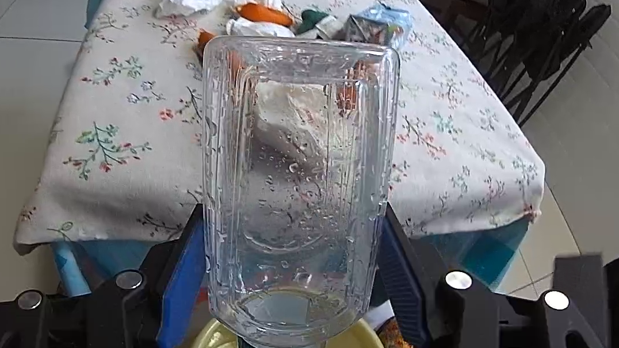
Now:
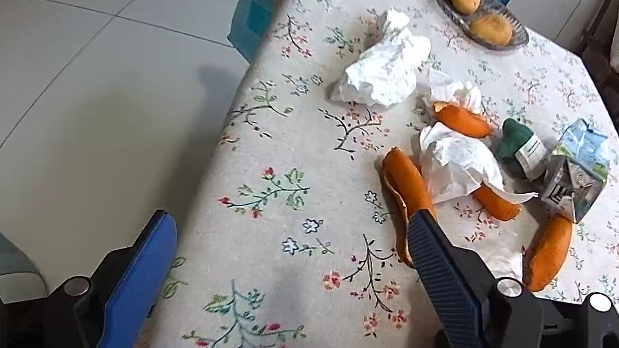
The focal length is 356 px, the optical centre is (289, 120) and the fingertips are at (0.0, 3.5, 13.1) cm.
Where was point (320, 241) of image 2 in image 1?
[154, 93]
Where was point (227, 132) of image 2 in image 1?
[84, 45]
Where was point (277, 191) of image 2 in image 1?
[120, 70]
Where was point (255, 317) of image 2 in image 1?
[113, 141]
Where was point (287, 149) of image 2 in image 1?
[125, 47]
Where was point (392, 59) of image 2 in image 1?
out of view
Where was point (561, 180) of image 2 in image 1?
[355, 36]
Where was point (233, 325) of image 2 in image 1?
[98, 148]
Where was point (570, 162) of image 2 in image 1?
[357, 19]
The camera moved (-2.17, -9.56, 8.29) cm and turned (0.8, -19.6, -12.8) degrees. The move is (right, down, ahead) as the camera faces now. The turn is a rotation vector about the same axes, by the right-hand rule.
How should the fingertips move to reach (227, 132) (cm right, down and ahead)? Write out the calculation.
Same point in image 1: (84, 45)
Lens distortion: too large to triangulate
Depth: about 22.6 cm
Right of the camera = (x - centre x) * depth / focal length = (227 - 289) * 22.6 / 356 = -3.9 cm
Down from the camera = (y - centre y) * depth / focal length = (132 - 120) * 22.6 / 356 = 0.8 cm
Offset = (right, down, depth) - fingertips = (-3.9, 0.8, 22.6) - (0.0, 3.5, 13.1) = (-3.9, -2.7, 9.5) cm
Would the fingertips close on that exact spot? no
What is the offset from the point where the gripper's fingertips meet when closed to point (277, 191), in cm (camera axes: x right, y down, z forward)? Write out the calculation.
Same point in image 1: (120, 70)
Lens distortion: too large to triangulate
Depth: about 20.3 cm
Right of the camera = (x - centre x) * depth / focal length = (277 - 289) * 20.3 / 356 = -0.7 cm
Down from the camera = (y - centre y) * depth / focal length = (191 - 120) * 20.3 / 356 = 4.0 cm
Offset = (right, down, depth) - fingertips = (-0.7, 4.0, 20.3) - (0.0, 3.5, 13.1) = (-0.7, 0.5, 7.2) cm
Would the fingertips close on that exact spot? no
